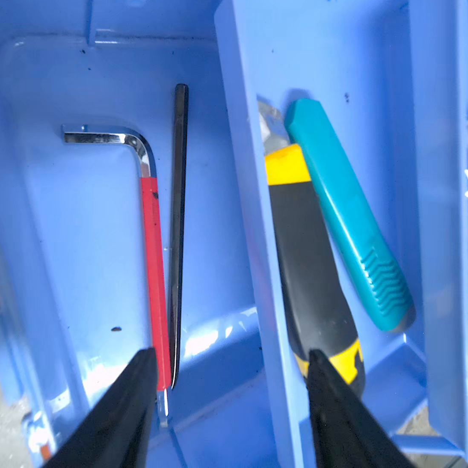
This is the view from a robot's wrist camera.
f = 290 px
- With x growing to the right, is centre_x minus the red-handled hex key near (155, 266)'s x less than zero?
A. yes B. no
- B
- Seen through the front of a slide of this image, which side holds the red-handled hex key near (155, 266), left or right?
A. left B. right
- A
